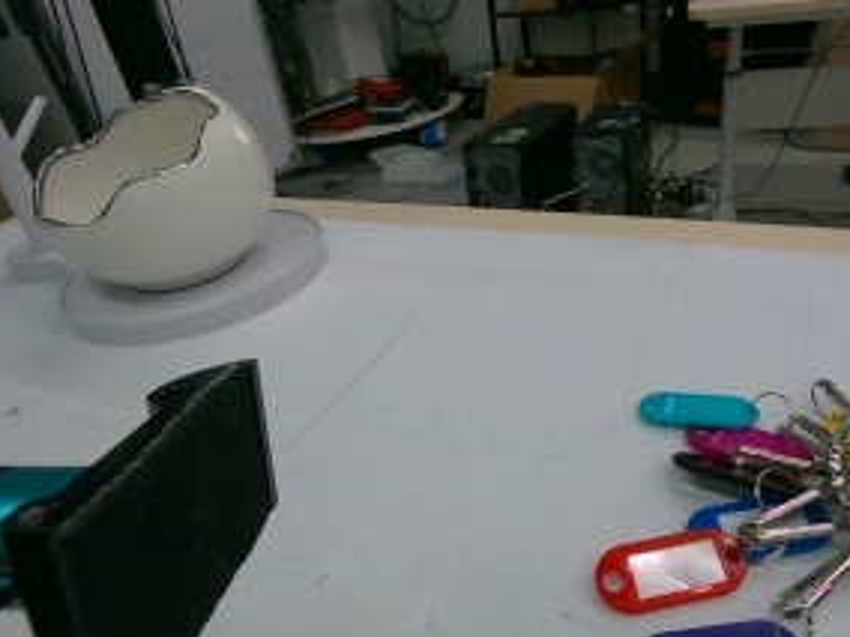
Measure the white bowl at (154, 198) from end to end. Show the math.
Actual span ≈ 12.2 cm
Edge pixels: (57, 247), (258, 146)
Span in the image = √((258 - 57)² + (247 - 146)²) = 225 px
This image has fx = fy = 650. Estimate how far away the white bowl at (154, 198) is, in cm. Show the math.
Depth = focal length · actual span / span in the image = 650 · 12.2 / 225 = 35.2 cm
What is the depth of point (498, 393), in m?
0.296
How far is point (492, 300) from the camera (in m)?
0.365
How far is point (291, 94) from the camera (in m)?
2.779
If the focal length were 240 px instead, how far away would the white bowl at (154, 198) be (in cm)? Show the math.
Depth = focal length · actual span / span in the image = 240 · 12.2 / 225 = 13.0 cm
